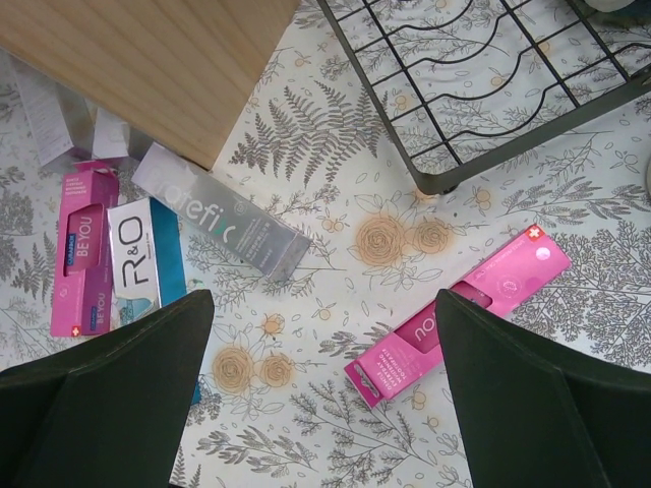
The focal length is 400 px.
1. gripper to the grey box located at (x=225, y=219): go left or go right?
Left, no doubt.
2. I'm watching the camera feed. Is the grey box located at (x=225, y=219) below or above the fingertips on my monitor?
The grey box located at (x=225, y=219) appears above the fingertips in the image.
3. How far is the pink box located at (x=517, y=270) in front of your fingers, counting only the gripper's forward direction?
It's 8.2 centimetres.
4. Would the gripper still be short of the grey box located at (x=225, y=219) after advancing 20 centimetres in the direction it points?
nope
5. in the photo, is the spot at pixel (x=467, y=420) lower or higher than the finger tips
The spot at pixel (x=467, y=420) is lower in the photo.
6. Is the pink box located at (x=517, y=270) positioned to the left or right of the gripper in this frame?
Easy: right.
